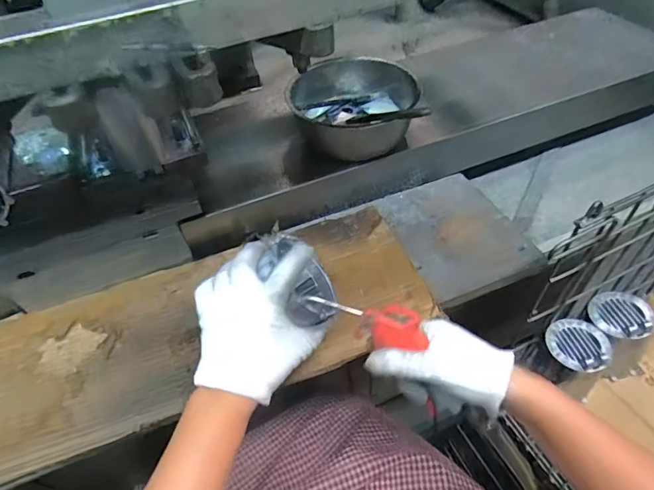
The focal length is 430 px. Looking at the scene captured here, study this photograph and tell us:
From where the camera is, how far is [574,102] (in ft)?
2.57

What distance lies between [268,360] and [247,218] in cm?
27.8

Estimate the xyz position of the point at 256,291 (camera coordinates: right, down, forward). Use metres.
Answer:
(-0.064, 0.042, 0.390)

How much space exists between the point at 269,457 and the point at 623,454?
0.43 meters

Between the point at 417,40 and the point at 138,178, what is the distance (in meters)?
0.88

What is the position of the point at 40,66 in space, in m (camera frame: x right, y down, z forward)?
(-0.210, -0.131, 0.315)

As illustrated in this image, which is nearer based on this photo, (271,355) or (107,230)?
(271,355)

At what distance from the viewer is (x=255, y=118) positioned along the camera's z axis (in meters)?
0.79

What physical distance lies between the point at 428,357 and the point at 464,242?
0.803ft

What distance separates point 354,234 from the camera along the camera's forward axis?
0.59m

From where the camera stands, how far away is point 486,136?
2.469 feet

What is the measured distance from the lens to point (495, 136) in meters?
0.76

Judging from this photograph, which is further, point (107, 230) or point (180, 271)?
point (180, 271)

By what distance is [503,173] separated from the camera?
0.78m

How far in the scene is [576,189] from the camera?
727 millimetres

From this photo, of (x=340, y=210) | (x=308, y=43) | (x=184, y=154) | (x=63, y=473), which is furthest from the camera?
(x=63, y=473)

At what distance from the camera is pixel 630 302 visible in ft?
2.16

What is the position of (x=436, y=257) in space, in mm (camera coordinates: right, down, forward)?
(145, 17, 565)

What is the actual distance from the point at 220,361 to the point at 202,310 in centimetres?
5.1

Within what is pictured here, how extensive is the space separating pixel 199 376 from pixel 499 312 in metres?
0.59

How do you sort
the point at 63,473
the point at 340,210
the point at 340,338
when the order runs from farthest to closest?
the point at 63,473
the point at 340,210
the point at 340,338

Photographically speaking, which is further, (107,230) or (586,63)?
(586,63)

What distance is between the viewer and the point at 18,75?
0.31 m
